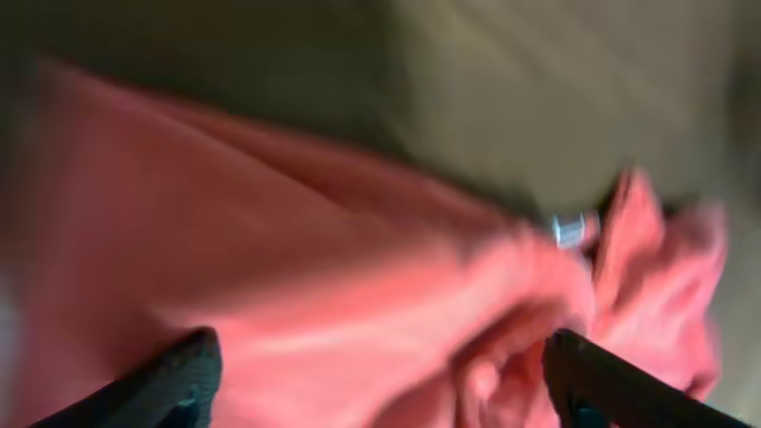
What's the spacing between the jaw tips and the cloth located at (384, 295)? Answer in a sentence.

The cloth located at (384, 295) sits 3.6 cm from the gripper's fingertips.

